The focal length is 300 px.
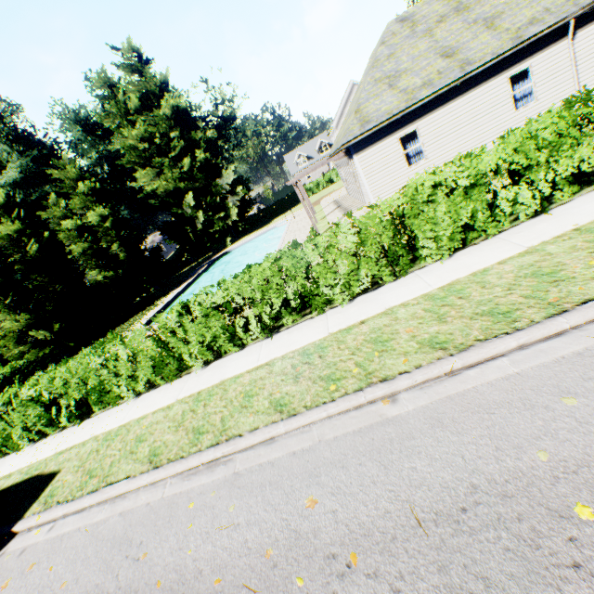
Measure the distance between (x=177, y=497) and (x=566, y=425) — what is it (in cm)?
496

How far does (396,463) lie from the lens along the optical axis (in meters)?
3.27

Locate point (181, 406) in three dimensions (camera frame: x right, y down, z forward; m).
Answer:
(-2.58, 2.45, 6.62)

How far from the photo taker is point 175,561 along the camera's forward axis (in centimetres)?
354

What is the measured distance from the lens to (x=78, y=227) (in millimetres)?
28281

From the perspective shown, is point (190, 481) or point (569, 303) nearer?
point (569, 303)

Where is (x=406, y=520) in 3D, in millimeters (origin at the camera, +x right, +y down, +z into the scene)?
(1021, 2073, 2758)

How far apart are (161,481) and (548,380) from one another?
571 cm

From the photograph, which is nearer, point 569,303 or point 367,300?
point 569,303

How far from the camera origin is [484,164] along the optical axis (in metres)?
6.01

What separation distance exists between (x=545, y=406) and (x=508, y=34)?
16937 millimetres

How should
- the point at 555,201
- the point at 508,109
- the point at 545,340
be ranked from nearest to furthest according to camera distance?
the point at 545,340
the point at 555,201
the point at 508,109

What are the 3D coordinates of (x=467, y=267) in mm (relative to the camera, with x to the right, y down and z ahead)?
(3349, -575, 5840)

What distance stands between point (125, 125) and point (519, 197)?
4149cm

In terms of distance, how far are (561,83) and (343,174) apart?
38.8 ft

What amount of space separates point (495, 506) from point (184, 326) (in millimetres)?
6892

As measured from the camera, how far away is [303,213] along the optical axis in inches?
1209

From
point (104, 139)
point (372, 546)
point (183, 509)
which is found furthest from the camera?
point (104, 139)

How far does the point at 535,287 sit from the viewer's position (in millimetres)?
4422

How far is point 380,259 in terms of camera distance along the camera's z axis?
6.98 meters

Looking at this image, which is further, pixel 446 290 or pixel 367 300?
pixel 367 300

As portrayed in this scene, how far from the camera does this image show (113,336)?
8.68 m

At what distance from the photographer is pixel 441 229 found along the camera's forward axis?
20.7 feet
